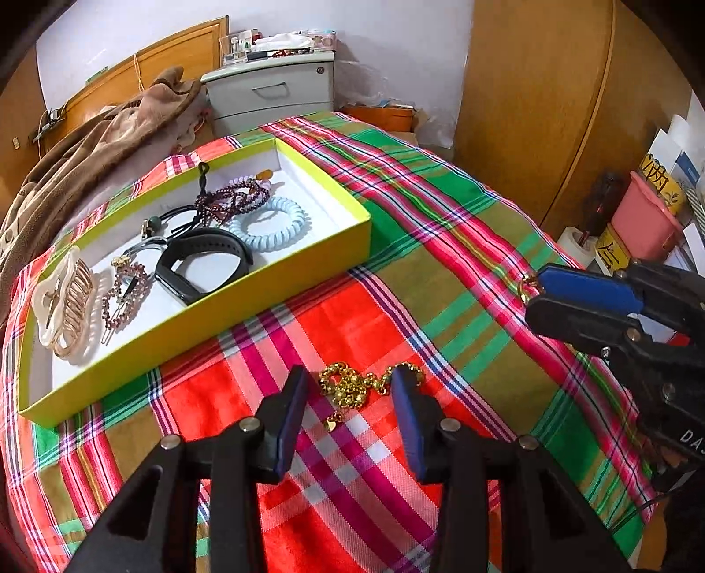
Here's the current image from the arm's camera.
### What's the depth of the surface at (504,277) in this frame in centimeters? A rough figure will do. Leave out the unit.
16

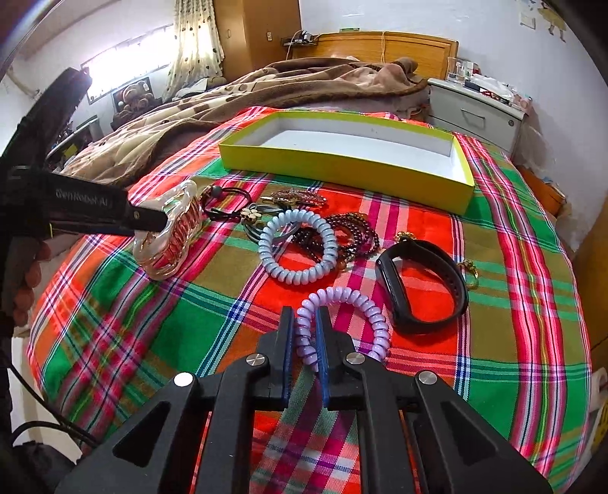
### What's the depth of the surface at (332,322) in this frame in centimeters? A rough figure will do. Leave out the unit.
13

